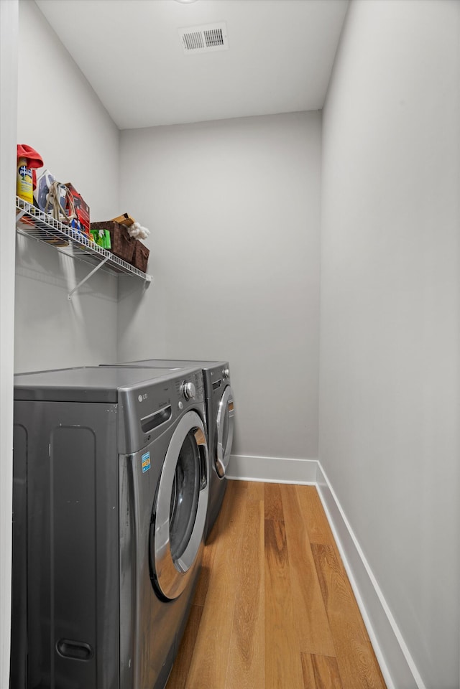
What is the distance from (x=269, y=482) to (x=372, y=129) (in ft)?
6.91

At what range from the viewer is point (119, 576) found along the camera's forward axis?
2.34 ft

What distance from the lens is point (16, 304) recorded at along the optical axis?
4.74ft

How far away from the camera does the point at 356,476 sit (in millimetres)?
1292

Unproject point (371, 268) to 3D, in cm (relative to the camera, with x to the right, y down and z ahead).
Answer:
(50, -27, 115)

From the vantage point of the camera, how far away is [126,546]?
72 cm

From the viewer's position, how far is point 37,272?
1.57m

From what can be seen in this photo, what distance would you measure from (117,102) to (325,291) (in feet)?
6.21

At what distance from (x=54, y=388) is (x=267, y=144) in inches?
89.6

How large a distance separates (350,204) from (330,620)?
165 cm

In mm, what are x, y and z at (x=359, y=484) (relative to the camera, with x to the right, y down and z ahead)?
(502, 544, 1263)

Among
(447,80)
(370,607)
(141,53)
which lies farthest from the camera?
(141,53)

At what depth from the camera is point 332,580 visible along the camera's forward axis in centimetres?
135

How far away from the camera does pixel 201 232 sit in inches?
94.0

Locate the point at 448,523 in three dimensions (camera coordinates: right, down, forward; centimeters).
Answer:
(43, 35, 64)

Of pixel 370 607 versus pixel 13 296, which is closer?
pixel 13 296

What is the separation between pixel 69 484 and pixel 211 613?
0.84m

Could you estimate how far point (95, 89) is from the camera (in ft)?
6.84

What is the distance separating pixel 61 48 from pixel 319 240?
1.85m

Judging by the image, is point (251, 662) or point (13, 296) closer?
point (13, 296)

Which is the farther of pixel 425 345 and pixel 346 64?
pixel 346 64

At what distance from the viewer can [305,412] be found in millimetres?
2295

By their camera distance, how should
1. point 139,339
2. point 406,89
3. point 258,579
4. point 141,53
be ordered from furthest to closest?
point 139,339
point 141,53
point 258,579
point 406,89
